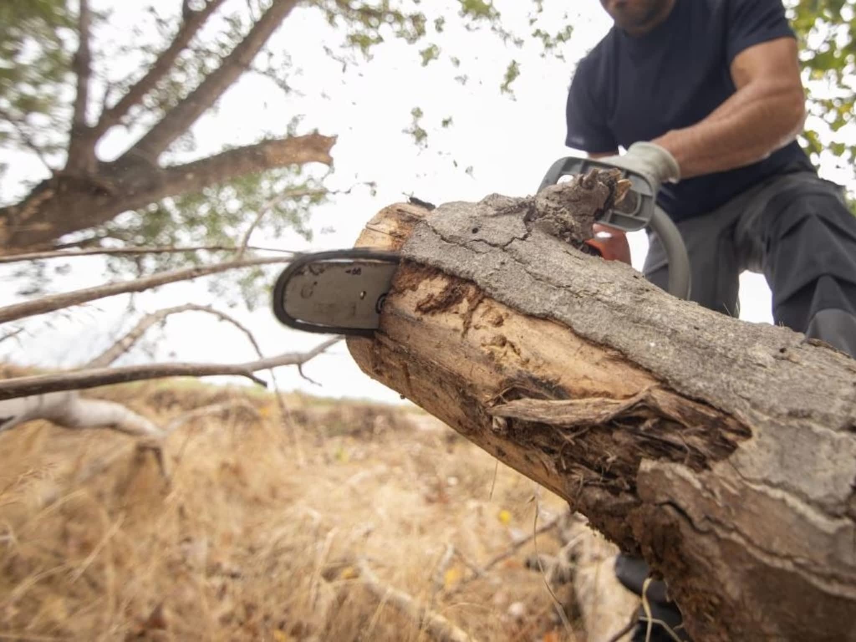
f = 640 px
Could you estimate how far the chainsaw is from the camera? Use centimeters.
76.4 cm

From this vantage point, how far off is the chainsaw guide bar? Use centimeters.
74.1 cm

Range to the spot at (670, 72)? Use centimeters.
125.6 cm

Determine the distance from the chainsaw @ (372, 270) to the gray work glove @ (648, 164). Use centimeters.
49.2 cm

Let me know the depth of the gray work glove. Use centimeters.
97.8 cm

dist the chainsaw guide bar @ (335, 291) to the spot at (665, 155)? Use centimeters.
59.2 cm

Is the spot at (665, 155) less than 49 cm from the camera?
no

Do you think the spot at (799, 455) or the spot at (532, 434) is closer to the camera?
the spot at (799, 455)

